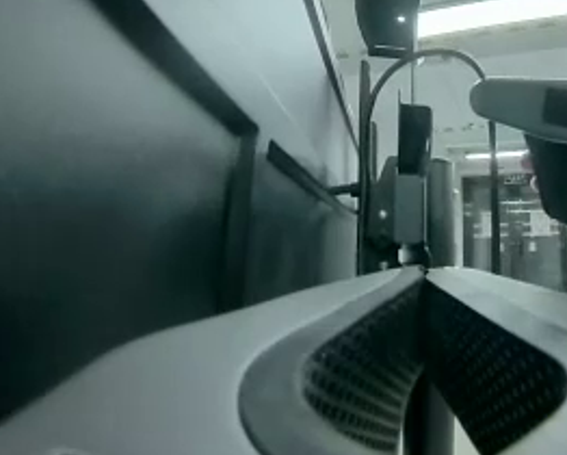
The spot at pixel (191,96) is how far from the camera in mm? Looks like 112mm.
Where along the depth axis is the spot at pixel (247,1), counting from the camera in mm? Estimated at 138mm.
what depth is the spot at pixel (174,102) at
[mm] 105mm.
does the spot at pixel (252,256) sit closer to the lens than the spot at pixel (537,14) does Yes.
